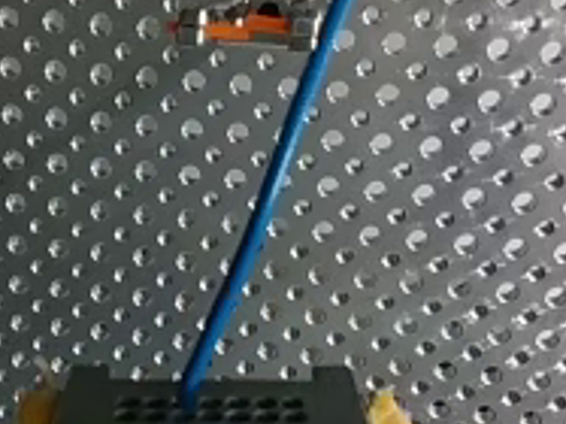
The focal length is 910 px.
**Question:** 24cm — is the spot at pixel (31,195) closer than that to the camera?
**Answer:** No.

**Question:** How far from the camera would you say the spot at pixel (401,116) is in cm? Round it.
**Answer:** 38cm.

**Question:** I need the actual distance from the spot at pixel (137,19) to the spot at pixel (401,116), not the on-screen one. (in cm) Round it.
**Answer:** 11cm.

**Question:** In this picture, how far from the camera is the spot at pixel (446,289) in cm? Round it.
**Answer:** 40cm.

